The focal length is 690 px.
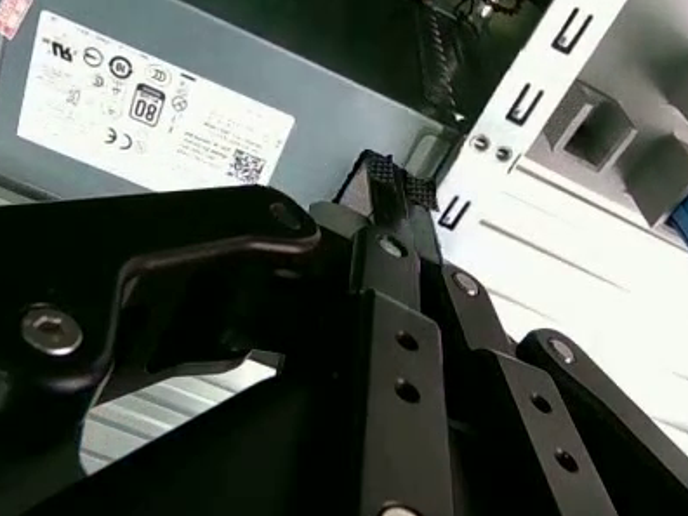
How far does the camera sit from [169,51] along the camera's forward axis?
0.195m

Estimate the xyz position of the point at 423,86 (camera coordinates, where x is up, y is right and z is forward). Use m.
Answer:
(0.056, 0.026, 0.223)

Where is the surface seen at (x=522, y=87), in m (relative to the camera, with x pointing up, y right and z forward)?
(0.045, 0.047, 0.180)

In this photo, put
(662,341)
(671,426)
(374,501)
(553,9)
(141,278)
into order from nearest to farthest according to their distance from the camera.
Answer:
(374,501), (141,278), (553,9), (662,341), (671,426)

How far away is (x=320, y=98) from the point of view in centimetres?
20.1

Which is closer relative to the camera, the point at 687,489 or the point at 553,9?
the point at 687,489

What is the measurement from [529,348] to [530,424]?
3.3 cm

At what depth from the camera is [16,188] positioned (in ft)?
0.726

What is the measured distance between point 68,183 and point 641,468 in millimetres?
187

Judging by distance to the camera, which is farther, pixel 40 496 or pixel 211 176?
pixel 211 176

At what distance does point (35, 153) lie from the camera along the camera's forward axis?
0.706ft

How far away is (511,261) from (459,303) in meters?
0.307

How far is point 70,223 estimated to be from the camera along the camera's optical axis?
0.087m

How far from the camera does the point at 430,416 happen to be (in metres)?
0.082

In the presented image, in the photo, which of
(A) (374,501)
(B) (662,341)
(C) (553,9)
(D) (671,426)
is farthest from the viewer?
(D) (671,426)

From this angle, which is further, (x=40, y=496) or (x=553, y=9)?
(x=553, y=9)

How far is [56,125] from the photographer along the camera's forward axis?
210 millimetres

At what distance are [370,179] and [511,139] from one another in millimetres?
55

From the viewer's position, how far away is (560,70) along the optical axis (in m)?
0.177

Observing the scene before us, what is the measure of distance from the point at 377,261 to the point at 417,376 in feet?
0.103

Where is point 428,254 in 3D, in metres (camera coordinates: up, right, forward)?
(0.001, 0.016, 0.134)

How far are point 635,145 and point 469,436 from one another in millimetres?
316

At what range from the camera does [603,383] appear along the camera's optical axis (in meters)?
0.116
